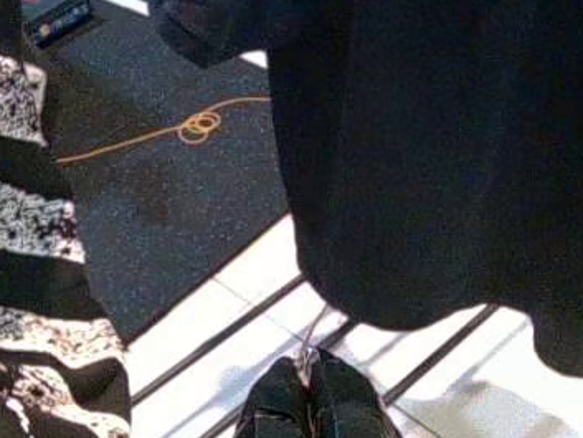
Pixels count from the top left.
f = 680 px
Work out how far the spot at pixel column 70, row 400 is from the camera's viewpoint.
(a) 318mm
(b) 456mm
a
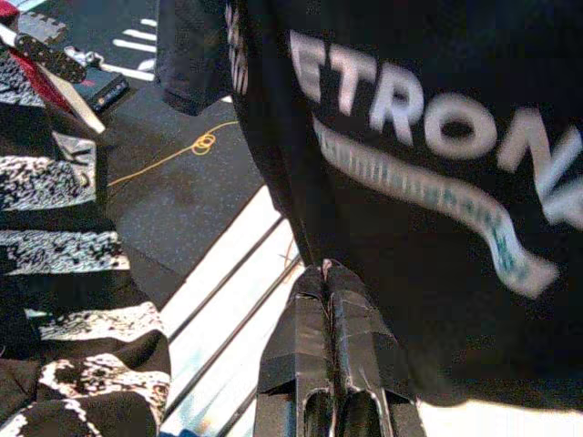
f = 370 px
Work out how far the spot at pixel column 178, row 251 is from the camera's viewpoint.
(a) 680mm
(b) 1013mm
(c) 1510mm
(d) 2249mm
b
